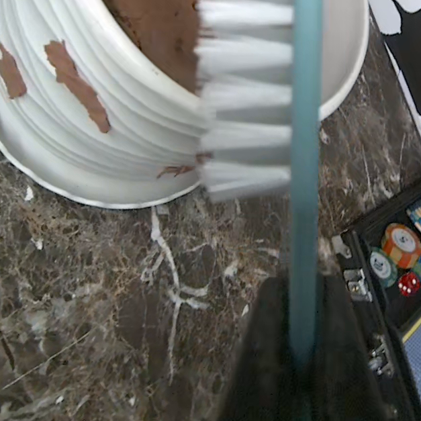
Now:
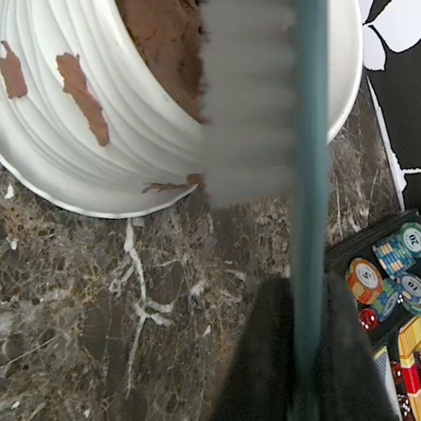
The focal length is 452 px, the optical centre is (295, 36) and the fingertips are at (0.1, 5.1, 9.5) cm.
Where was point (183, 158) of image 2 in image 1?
[191, 136]
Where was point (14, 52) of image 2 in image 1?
[8, 51]
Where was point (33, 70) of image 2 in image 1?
[28, 66]
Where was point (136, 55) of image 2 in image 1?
[118, 30]
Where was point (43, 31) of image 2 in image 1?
[29, 24]
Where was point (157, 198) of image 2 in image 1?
[176, 183]
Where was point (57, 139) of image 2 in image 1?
[64, 134]
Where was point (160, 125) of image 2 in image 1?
[159, 104]
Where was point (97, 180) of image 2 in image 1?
[112, 171]
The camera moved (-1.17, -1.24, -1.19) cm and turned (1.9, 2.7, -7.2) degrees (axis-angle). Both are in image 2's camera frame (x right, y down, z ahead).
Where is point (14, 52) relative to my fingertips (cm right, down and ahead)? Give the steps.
In image 1: (8, 51)
Lens distortion: small
Corrected for the turn = (8, 51) rotated by (-1.9, -2.7, 7.2) degrees = (-23, 28)
Disparity in x = -23 - 14 = -37 px
Pixels from centre = -23 - 295 = -318 px
Depth = (focal length * move right - pixels from centre * move ahead) / disparity = (452 * (-1.17) - (-318) * (-1.19)) / (-37) = (-528.84 - 378.42) / (-37) = -907.26 / (-37) = 24.5 cm
Right of the camera = (x - centre x) * depth / focal length = (14 - 295) * 24.5 / 452 = -15.2 cm
Down from the camera = (y - centre y) * depth / focal length = (52 - 36) * 24.5 / 452 = 0.9 cm
Offset = (right, down, depth) - fingertips = (-15.2, 0.9, 24.5) - (0.1, 5.1, 9.5) = (-15.3, -4.2, 15.0) cm
Is that point where the fingertips would close? no
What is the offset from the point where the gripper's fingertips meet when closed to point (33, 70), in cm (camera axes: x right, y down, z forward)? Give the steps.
In image 1: (28, 66)
Lens distortion: small
Corrected for the turn = (28, 66) rotated by (-1.9, -2.7, 7.2) degrees = (-5, 46)
Disparity in x = -5 - 33 = -38 px
Pixels from centre = -5 - 295 = -300 px
Depth = (focal length * move right - pixels from centre * move ahead) / disparity = (452 * (-1.17) - (-300) * (-1.19)) / (-38) = (-528.84 - 357) / (-38) = -885.84 / (-38) = 23.3 cm
Right of the camera: about -13.5 cm
Down from the camera: about 1.6 cm
Offset = (right, down, depth) - fingertips = (-13.5, 1.6, 23.3) - (0.1, 5.1, 9.5) = (-13.6, -3.5, 13.8) cm
Is that point where the fingertips would close? no
